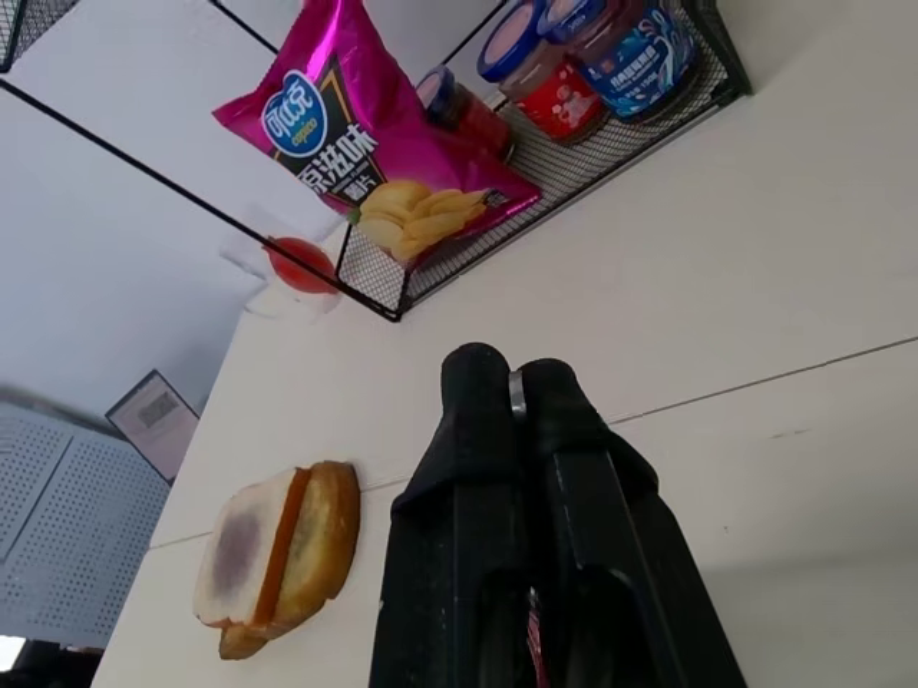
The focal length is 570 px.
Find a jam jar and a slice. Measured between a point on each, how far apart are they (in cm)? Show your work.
Jam jar: pixel (531, 70), depth ≈ 33.9 cm
Slice: pixel (240, 574), depth ≈ 38.5 cm
Difference across the image ≈ 37.8 cm
Depth difference = 38.5 - 33.9 = 4.6 cm
Total distance = √(difference across the image² + depth difference²) = √(37.8² + 4.6²) = 38.1 cm
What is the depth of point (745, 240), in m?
0.24
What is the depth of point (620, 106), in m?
0.32
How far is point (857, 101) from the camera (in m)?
0.23
